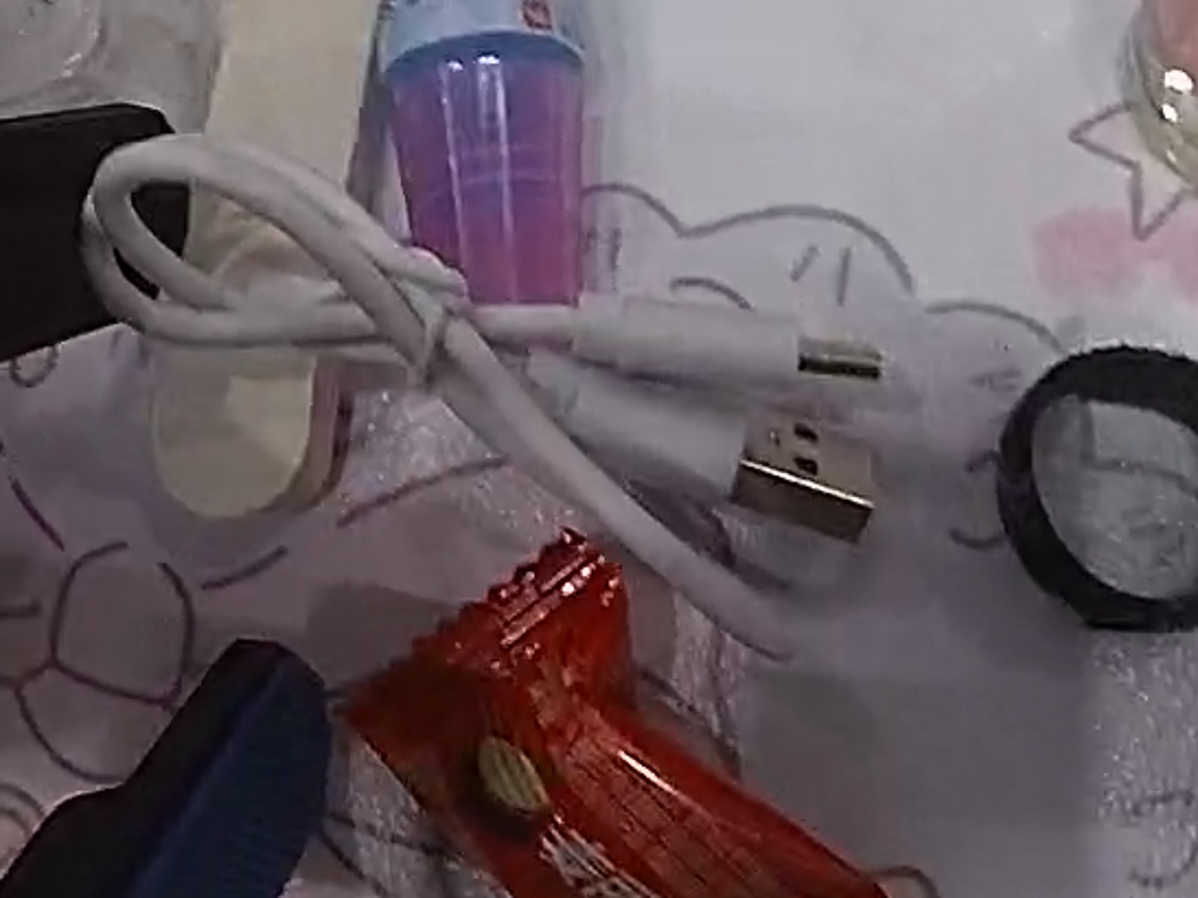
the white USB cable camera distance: 11.2 cm
